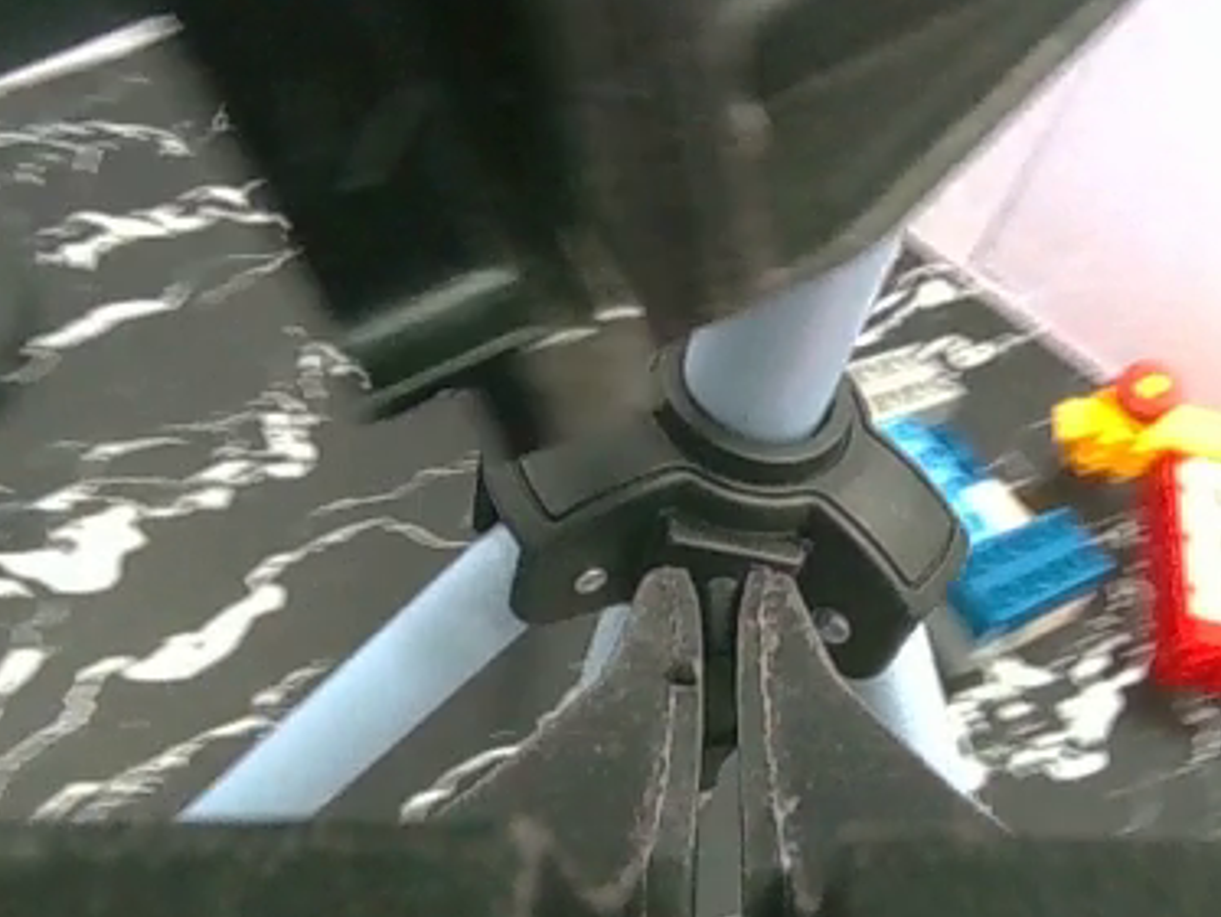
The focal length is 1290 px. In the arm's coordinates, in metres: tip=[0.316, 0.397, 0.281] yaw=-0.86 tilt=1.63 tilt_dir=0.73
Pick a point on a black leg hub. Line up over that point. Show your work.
Black leg hub: pixel (641, 497)
Where the gripper would land: (726, 607)
Gap right in the image: about -0.010 m
Gap up in the image: about 0.017 m
Image right, in the arm's axes = (cos(yaw), sin(yaw)) = (cos(-0.86), sin(-0.86)) = (0.652, -0.758)
Image up, in the arm's axes = (-sin(yaw), cos(yaw)) = (0.758, 0.652)
Move = gap right * image right + gap up * image up = -0.010 * (0.652, -0.758) + 0.017 * (0.758, 0.652) = (0.006, 0.019) m
Goal = tip + move = (0.316, 0.397) + (0.006, 0.019) = (0.322, 0.416) m
Length of the move = sqrt(0.006^2 + 0.019^2) = 0.01992 m
Lined up before the move (within 0.02 m)? 0.01992 < 0.02, so yes
